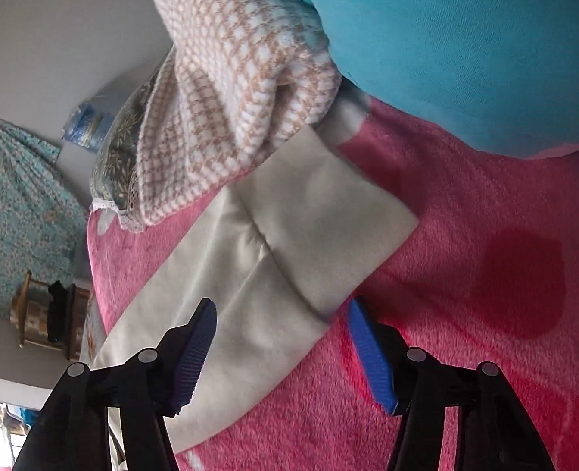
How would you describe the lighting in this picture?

Soft and somewhat dim

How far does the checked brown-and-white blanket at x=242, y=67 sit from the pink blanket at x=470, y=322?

Around 6.6 inches, point to point.

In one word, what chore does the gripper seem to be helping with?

Folding

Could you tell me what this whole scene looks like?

A black gripper with two blue-tinted fingertips hovers over a pale grey piece of cloth lying on a pink and red fuzzy blanket. A checked cloth is bundled behind it, next to something blue and rounded. In the background, a patterned fabric hangs near a pale wall.

